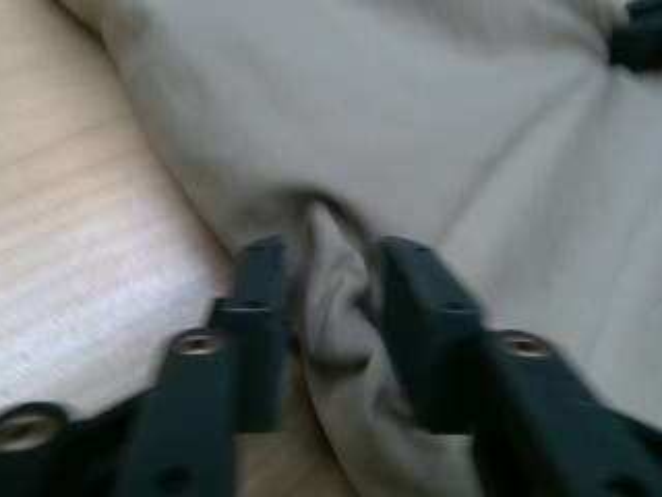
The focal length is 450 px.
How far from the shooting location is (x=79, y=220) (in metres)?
0.118

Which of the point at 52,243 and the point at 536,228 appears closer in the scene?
the point at 52,243

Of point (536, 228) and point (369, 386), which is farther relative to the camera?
point (536, 228)

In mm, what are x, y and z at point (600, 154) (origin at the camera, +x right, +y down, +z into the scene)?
(99, -35, 174)

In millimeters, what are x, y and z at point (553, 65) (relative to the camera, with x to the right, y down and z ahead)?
(90, -74, 190)

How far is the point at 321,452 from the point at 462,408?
0.043 m

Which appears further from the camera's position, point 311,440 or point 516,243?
point 516,243

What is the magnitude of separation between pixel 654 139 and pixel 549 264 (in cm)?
10.1

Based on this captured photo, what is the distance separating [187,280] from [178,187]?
30 mm

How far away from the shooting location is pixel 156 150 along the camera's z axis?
0.136m

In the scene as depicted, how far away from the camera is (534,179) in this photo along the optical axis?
0.492ft

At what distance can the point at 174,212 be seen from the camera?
0.127 metres

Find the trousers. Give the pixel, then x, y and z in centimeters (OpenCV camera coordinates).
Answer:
(514, 187), at (5.6, -1.9, 14.4)

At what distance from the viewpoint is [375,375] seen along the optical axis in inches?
3.48

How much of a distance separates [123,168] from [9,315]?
0.170ft

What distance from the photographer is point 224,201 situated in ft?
0.345

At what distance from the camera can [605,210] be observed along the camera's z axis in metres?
0.156

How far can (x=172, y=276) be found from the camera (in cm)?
11.8
